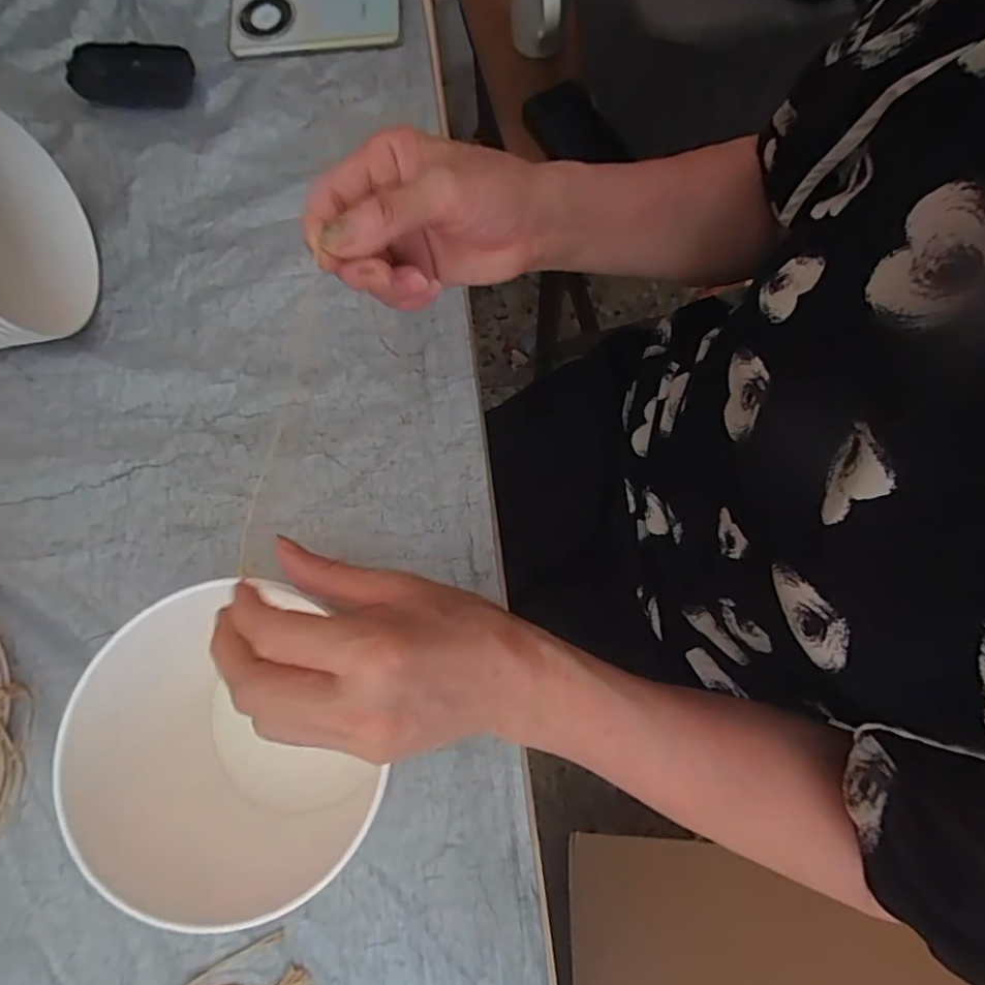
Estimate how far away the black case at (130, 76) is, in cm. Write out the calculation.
Opposite edges: (65, 74), (196, 74)
True size ≈ 12.1 cm
Size in the image = 196 - 65 = 131 px
Focal length ≈ 590 px
Depth = focal length × true size / size in the image = 590 × 12.1 / 131 = 54.5 cm
